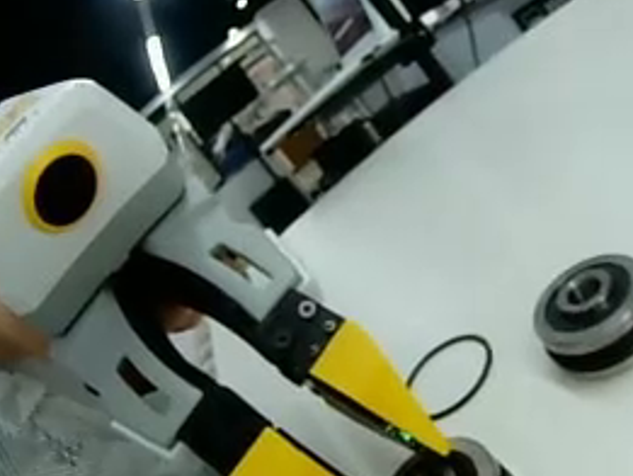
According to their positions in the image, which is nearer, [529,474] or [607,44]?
[529,474]

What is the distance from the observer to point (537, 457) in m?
0.14

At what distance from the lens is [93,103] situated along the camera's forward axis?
0.15m

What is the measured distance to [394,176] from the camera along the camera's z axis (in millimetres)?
514

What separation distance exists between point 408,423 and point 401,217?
271mm

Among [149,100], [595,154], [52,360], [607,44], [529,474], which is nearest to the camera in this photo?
[529,474]

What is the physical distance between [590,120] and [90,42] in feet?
13.03

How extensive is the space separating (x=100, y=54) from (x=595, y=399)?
14.027ft

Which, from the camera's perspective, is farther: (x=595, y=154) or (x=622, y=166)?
(x=595, y=154)

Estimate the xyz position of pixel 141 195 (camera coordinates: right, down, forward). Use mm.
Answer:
(-59, -14, 164)

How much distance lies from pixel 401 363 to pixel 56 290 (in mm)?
155

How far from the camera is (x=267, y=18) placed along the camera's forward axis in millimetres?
4319

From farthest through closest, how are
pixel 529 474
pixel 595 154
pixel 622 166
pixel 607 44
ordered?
pixel 607 44
pixel 595 154
pixel 622 166
pixel 529 474

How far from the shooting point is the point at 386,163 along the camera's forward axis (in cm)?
57.6

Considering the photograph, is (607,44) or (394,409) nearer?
(394,409)

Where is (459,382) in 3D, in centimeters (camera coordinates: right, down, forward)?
(5.5, 5.8, 19.2)

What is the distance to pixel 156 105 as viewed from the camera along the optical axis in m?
4.41

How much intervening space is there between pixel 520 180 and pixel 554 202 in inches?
2.10

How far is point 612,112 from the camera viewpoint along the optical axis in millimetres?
285

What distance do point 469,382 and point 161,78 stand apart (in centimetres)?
464.6

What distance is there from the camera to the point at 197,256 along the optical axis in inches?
6.88

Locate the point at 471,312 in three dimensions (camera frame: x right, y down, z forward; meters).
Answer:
(0.070, 0.034, 0.225)

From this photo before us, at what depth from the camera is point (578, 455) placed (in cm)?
12.5
